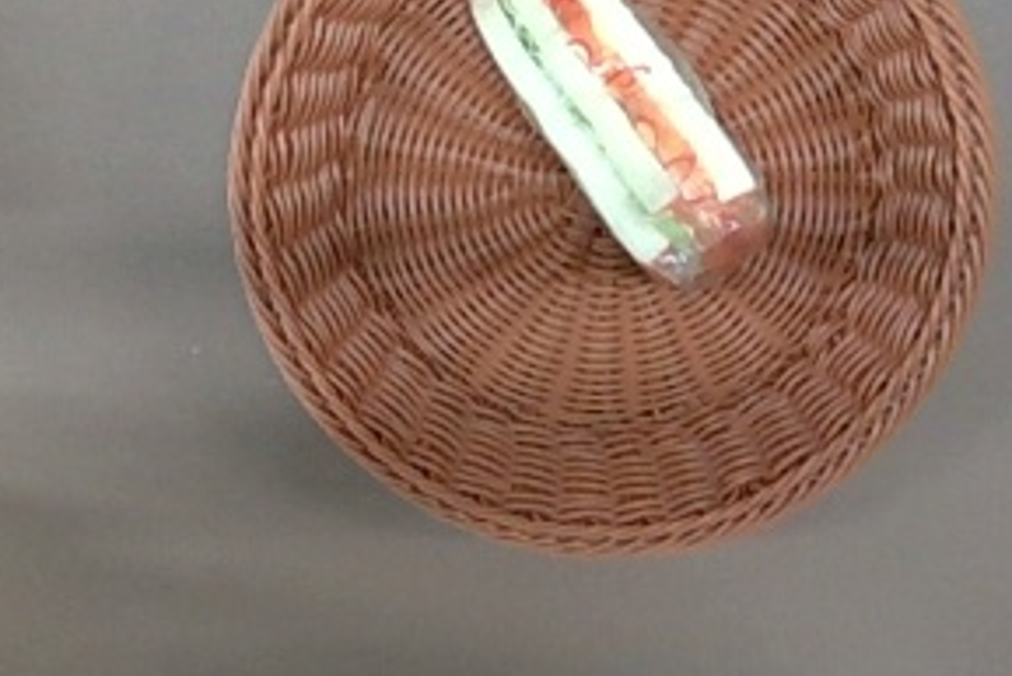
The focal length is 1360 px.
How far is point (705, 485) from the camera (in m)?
0.562
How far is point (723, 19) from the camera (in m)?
0.540
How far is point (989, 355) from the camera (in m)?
0.592
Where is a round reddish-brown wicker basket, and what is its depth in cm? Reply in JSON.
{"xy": [362, 323], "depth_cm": 56.6}
